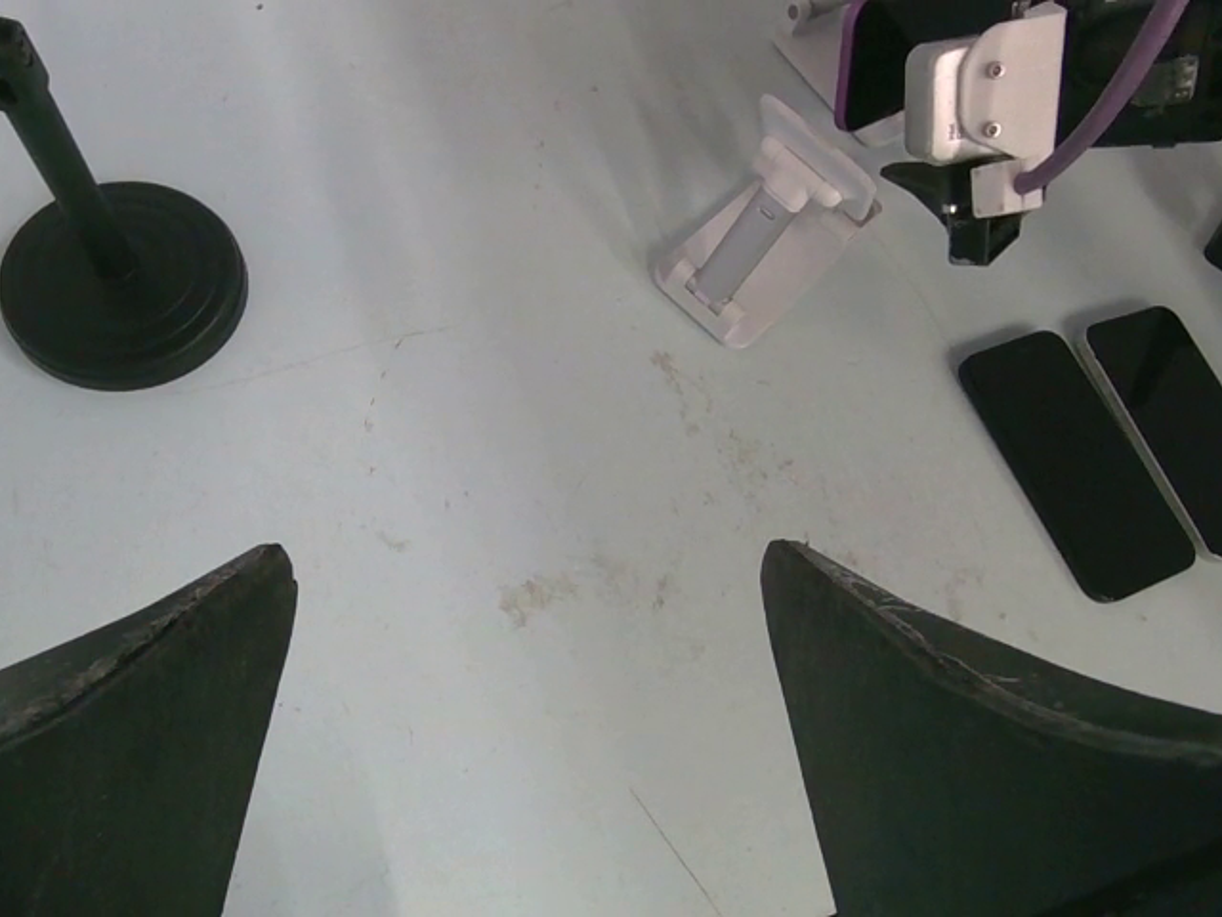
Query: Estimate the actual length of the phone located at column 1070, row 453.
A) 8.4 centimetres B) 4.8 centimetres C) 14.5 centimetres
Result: C
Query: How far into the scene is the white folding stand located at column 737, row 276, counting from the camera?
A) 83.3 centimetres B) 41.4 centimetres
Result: B
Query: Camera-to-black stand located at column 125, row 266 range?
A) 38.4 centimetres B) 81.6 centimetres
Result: A
